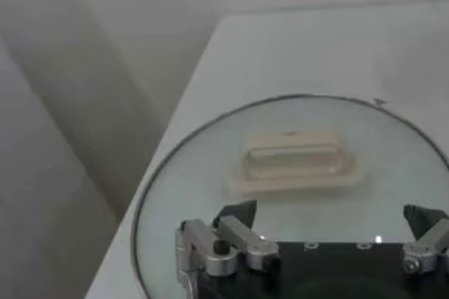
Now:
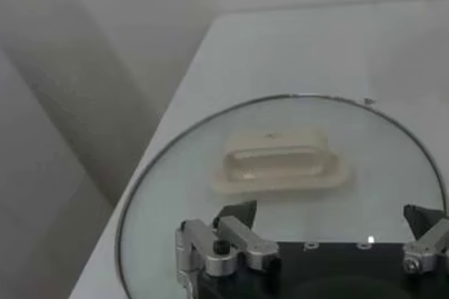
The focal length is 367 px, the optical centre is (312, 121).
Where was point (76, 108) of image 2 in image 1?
[78, 109]
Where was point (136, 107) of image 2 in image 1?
[139, 108]
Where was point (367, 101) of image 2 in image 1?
[378, 102]
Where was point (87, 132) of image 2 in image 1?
[88, 134]
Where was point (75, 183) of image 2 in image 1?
[77, 185]
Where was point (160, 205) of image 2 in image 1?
[175, 203]
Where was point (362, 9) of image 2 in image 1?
[369, 12]
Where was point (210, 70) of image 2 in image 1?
[219, 71]
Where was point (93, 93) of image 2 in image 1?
[96, 95]
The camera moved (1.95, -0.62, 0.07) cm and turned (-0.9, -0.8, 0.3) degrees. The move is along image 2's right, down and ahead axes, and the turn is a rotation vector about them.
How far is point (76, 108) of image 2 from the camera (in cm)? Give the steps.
In image 1: (78, 109)
Lens distortion: small
Without the rotation = (78, 109) rotated by (0.9, 0.8, -0.3) degrees = (85, 105)
Shift in x = 85 - 76 = 9 px, too small to triangulate
Estimated depth ≈ 76.7 cm
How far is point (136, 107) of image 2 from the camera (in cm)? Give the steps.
In image 1: (139, 108)
Lens distortion: small
Without the rotation = (139, 108) rotated by (0.9, 0.8, -0.3) degrees = (145, 103)
Shift in x = 145 - 136 = 9 px, too small to triangulate
Estimated depth ≈ 76.7 cm
